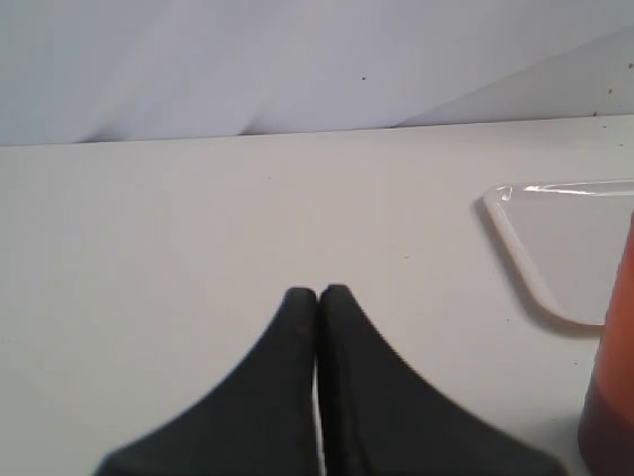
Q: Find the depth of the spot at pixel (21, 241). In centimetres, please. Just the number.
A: 51.5
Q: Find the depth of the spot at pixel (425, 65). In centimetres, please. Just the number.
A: 62.0
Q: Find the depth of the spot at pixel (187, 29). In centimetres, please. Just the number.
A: 59.5
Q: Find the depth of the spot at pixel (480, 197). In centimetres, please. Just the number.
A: 52.7
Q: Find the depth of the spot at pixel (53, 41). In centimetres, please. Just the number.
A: 60.2
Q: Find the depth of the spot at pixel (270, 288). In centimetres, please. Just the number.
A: 43.8
